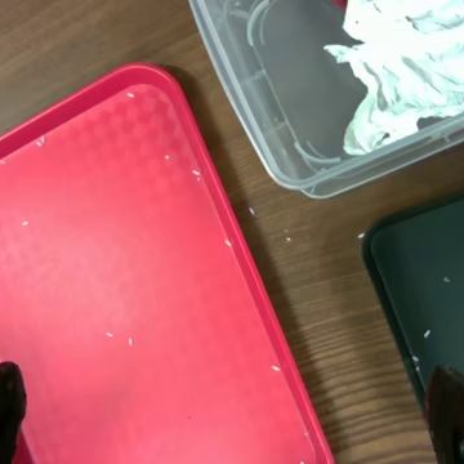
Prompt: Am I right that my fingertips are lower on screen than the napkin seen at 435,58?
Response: yes

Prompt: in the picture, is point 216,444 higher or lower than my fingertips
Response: lower

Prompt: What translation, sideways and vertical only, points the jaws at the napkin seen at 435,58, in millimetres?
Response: right by 148 millimetres / up by 60 millimetres

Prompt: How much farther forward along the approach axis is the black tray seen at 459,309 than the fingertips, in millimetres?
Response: 192 millimetres

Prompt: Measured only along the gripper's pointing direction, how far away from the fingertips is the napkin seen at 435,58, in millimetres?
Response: 248 millimetres

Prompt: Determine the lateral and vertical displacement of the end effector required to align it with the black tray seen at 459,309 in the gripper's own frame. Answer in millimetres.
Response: right by 178 millimetres / down by 115 millimetres

